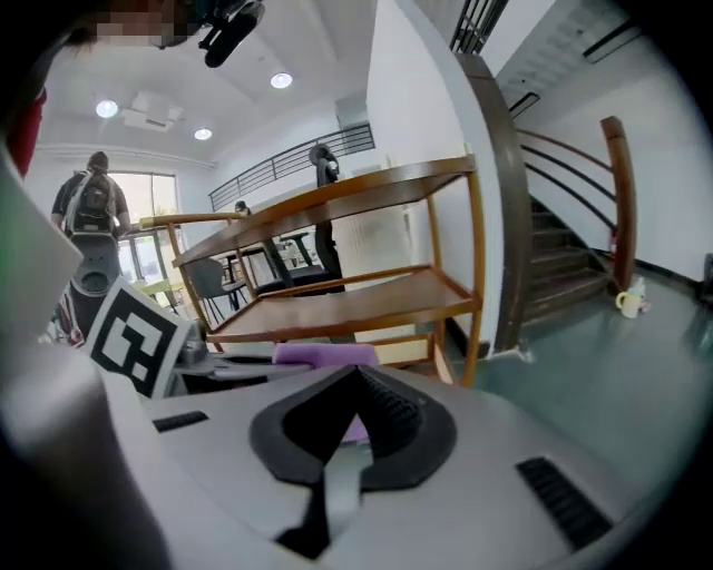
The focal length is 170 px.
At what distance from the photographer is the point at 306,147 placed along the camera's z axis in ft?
11.485

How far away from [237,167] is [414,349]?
6277 millimetres

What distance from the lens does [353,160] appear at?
11.144 feet

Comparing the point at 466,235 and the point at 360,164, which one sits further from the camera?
the point at 360,164

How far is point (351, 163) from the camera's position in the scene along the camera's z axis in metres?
3.416

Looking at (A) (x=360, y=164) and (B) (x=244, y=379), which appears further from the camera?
(A) (x=360, y=164)

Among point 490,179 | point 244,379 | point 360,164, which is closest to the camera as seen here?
point 244,379

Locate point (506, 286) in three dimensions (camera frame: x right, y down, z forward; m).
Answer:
(0.533, 0.017, 0.491)

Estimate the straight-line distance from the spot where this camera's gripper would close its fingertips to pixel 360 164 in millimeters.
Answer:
4293

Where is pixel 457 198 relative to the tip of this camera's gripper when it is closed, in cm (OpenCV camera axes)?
(38.8, -37.4, 44.8)

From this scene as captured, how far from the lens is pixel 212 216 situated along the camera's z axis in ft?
1.195

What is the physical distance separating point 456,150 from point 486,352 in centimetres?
77.9

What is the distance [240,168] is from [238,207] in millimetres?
3962

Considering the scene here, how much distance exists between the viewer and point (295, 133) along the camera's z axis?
11.285 feet

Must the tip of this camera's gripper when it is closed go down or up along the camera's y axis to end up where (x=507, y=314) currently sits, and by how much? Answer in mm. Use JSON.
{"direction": "down", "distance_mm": 70}

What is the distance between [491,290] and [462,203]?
1.078ft

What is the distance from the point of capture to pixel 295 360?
6.48 inches

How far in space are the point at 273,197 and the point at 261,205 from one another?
1.755 ft

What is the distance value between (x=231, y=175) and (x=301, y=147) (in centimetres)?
250.9

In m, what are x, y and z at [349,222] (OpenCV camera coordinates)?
(-0.030, -0.199, 0.540)

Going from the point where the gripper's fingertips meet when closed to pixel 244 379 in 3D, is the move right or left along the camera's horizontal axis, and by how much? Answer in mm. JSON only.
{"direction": "left", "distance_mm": 98}

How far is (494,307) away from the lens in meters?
0.516

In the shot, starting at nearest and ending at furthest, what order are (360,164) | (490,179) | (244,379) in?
(244,379) < (490,179) < (360,164)

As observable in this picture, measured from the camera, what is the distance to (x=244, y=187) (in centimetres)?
398.6

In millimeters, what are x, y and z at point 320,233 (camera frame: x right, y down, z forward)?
(-176, -226, 750)

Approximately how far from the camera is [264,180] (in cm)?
385.5

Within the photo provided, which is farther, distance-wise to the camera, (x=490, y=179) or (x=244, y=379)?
(x=490, y=179)
